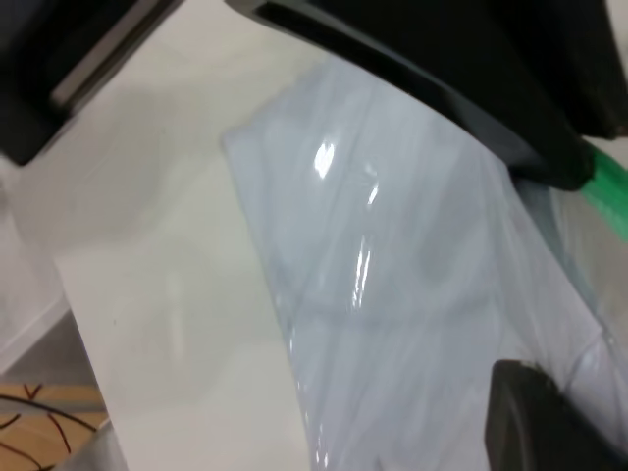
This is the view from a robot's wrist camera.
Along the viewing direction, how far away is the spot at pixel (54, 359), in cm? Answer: 102.6 cm
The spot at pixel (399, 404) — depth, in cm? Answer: 28.2 cm
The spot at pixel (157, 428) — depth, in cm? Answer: 37.8 cm
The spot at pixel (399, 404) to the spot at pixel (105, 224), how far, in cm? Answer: 26.2 cm
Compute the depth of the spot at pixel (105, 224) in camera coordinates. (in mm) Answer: 438 mm
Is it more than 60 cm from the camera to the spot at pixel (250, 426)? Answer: No
